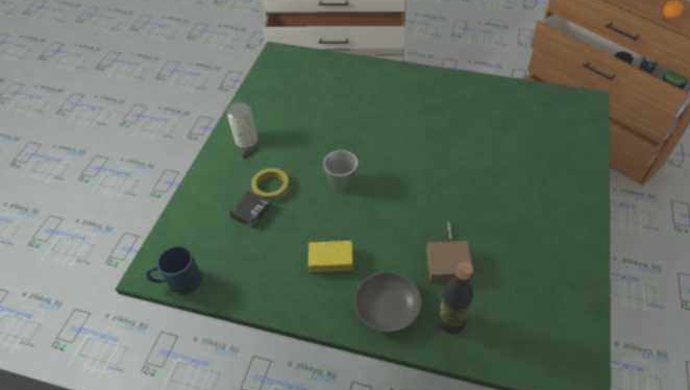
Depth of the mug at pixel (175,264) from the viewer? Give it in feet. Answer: 4.3 ft or so.
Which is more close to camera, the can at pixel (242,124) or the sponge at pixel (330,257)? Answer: The sponge is nearer.
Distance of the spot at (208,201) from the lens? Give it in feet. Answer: Estimated at 4.8 ft.
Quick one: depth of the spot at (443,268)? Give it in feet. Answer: It's roughly 4.1 ft from the lens.
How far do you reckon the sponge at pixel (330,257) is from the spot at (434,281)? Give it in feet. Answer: I'd say 0.8 ft.
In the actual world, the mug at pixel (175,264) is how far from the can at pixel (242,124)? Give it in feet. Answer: Just about 1.4 ft.
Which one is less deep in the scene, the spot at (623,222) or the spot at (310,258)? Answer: The spot at (310,258), I think.
